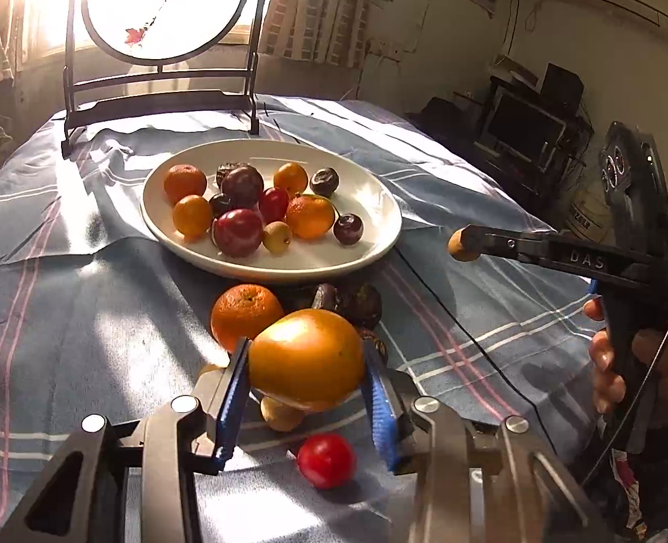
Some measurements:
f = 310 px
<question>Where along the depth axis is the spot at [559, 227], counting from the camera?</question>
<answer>about 1137 mm</answer>
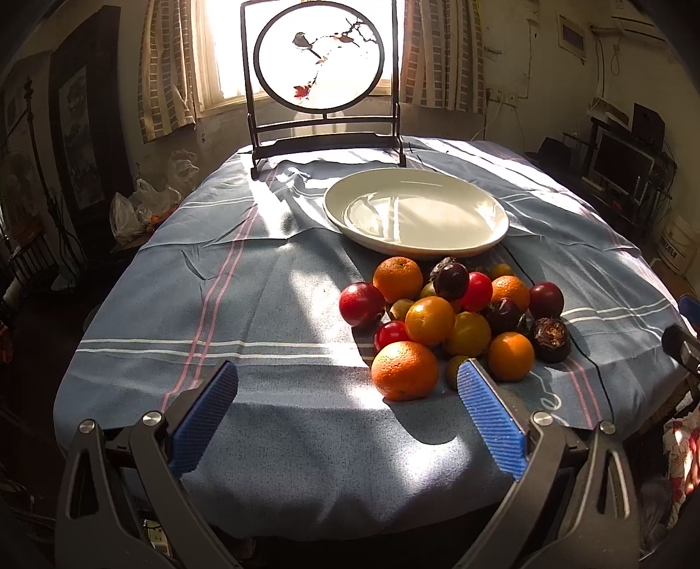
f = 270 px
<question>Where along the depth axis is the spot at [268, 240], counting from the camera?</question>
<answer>about 338 mm</answer>
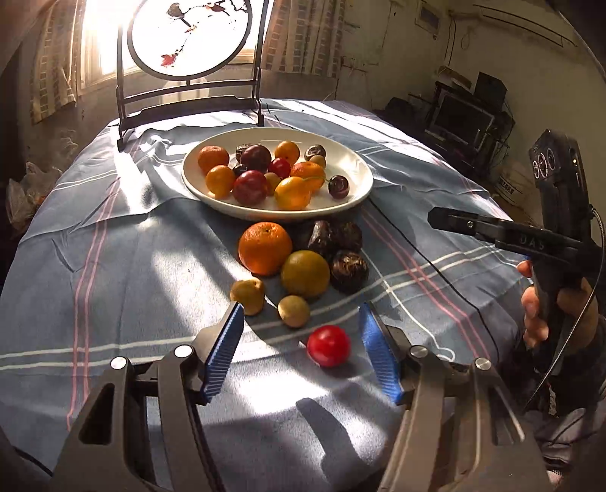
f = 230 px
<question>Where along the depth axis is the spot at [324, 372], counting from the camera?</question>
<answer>about 143 mm</answer>
